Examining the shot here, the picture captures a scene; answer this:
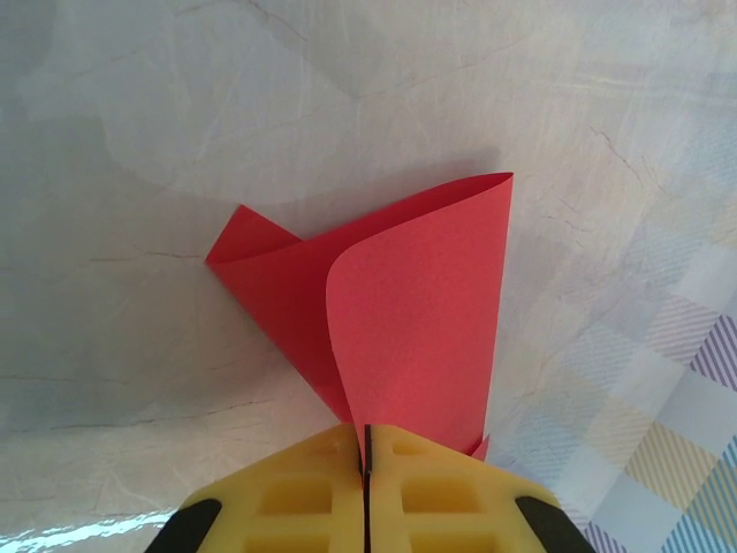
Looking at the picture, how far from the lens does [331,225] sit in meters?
0.096

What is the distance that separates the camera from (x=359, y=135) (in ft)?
0.297

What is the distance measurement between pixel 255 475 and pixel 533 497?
0.041m

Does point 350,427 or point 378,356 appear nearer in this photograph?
point 350,427

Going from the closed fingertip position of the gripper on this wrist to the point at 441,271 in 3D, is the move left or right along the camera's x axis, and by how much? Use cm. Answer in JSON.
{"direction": "right", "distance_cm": 1.9}

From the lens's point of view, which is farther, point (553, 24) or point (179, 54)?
point (553, 24)

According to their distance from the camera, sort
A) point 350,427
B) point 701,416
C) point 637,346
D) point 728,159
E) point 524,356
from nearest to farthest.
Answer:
1. point 350,427
2. point 524,356
3. point 728,159
4. point 637,346
5. point 701,416

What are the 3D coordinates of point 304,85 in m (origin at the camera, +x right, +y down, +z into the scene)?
(-0.010, -0.034, 0.079)

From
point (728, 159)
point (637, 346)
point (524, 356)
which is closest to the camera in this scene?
point (524, 356)

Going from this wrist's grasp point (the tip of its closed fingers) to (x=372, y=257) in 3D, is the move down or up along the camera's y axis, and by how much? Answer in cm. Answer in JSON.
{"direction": "up", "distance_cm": 3.9}

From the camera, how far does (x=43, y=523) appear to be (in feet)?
0.268

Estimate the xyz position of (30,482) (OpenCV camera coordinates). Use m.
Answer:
(-0.057, 0.035, 0.077)

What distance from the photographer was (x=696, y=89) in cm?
19.5

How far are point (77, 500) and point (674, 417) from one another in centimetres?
72.8

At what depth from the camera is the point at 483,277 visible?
13.0cm

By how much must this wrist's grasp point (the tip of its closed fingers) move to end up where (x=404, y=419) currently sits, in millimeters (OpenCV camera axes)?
(12, 6, 39)

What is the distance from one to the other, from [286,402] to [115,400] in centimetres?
4.0

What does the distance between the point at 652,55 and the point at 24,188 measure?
0.187 meters

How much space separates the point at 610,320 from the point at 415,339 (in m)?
0.193

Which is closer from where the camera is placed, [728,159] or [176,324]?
[176,324]

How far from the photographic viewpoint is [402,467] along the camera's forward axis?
0.232 feet

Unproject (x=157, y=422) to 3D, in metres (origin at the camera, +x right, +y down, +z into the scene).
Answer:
(-0.040, 0.028, 0.089)

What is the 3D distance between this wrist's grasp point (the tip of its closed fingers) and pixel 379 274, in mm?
36

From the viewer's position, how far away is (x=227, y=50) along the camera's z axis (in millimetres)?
68

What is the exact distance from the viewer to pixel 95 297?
7.1cm

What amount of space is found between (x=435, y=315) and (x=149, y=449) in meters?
0.074

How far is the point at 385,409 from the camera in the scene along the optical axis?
12.2cm
